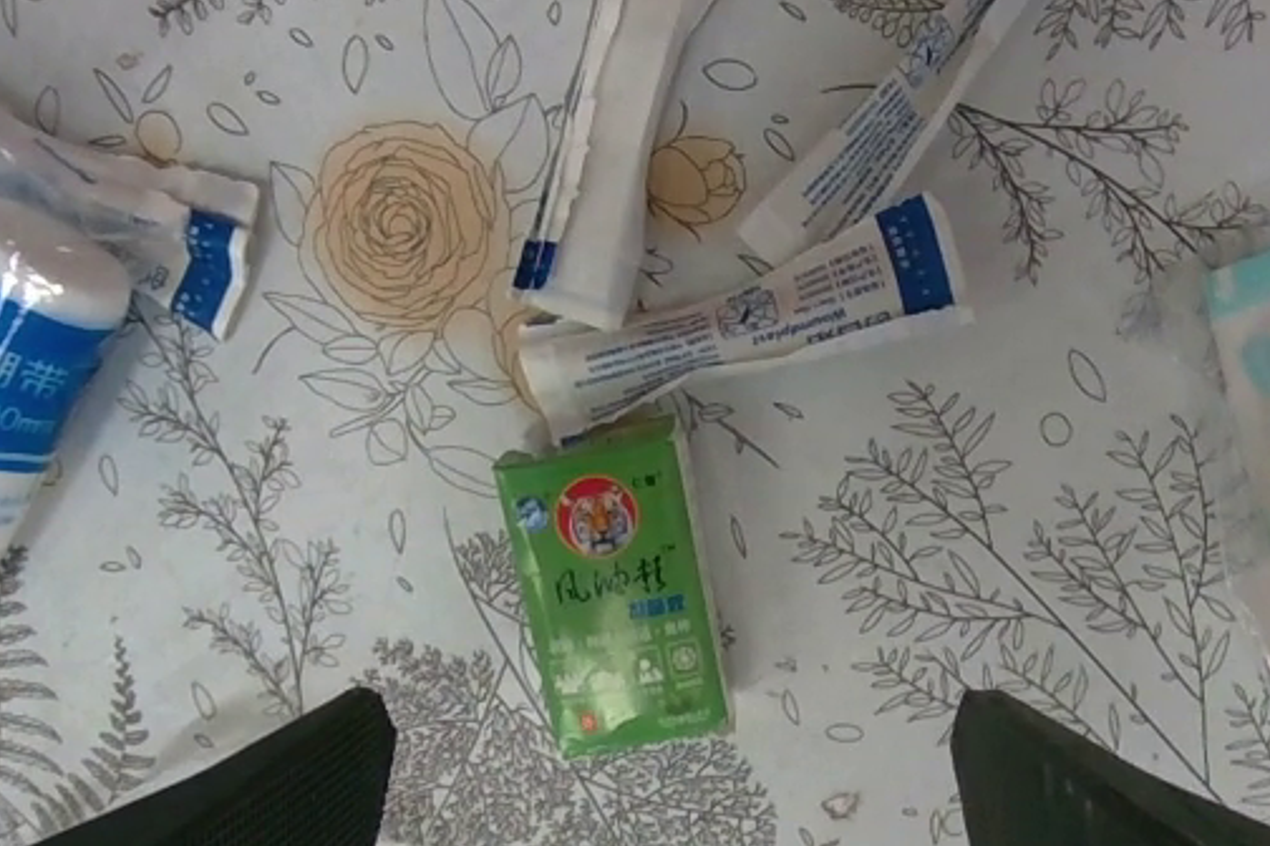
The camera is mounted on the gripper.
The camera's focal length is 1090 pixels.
Prompt: width of the green carton at 598,497 (centimetres)? Return JSON.
Response: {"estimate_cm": 3.3}

Prompt: The green carton at 598,497 length (centimetres)? Return JSON.
Response: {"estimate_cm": 5.8}

